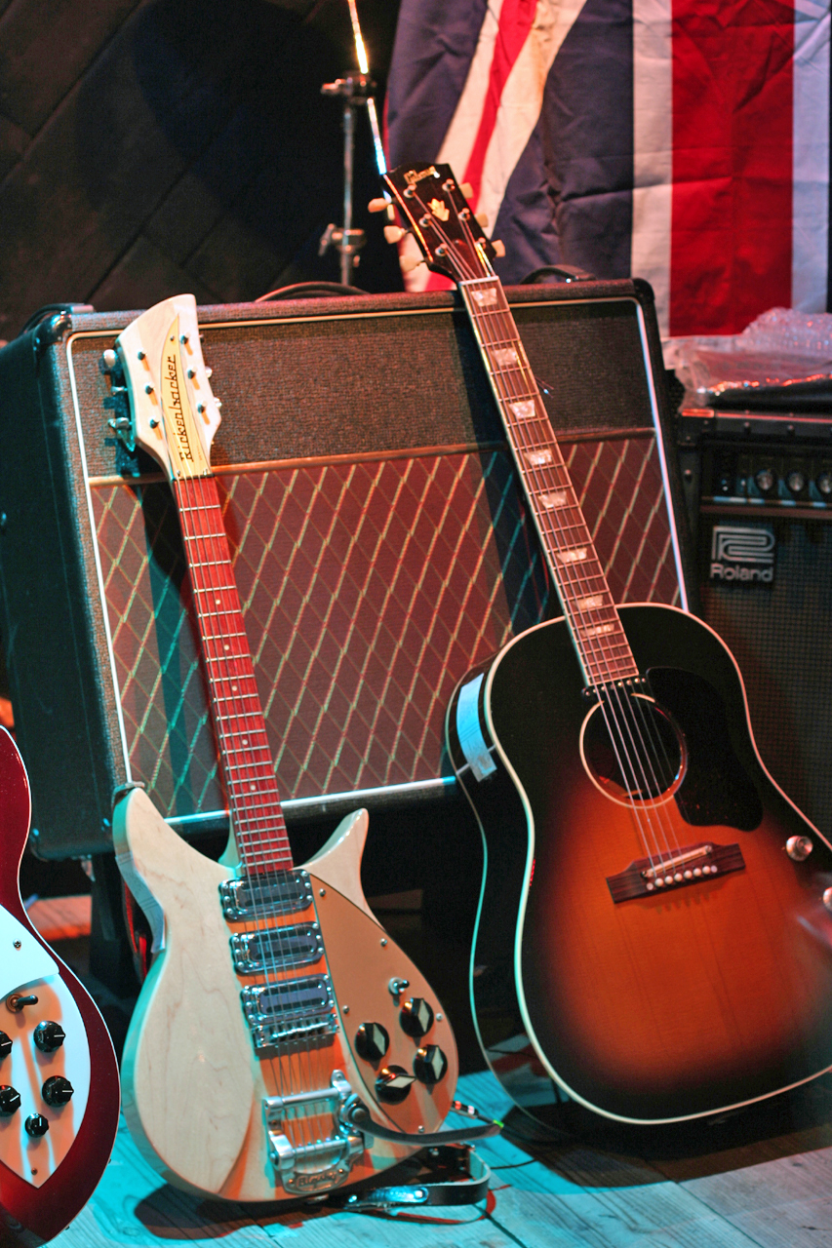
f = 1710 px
Report the depth value at the white rickenbacker electric guitar located at (254, 926). Reply in plain English.
Answer:
Looks like 1.69 meters.
From point (363, 981), how far is the acoustic guitar bridge located at (675, 870)? Reply in plain English.
Answer:
Around 0.34 meters, point to point.
Say how far the white rickenbacker electric guitar located at (254, 926) is from the chrome pickup cover located at (290, 1010). Reply in plain English.
Answer:
They're about 0.09 meters apart.
Please report the distance between the lens and the acoustic guitar bridge located at (675, 870). Reply in plain English.
Answer:
1.77 meters from the camera.
In this image, which is closer: point (369, 346) or the chrome pickup cover located at (290, 1010)? Reply in plain English.
Answer:
The chrome pickup cover located at (290, 1010).
What depth would a depth sensor at the camera report for point (376, 621)? Reply in plain English.
Answer:
About 1.95 meters from the camera.
Please tell me the depth of point (632, 1036) as seen from the camera. Reply in plain English.
Answer:
1.71 meters from the camera.
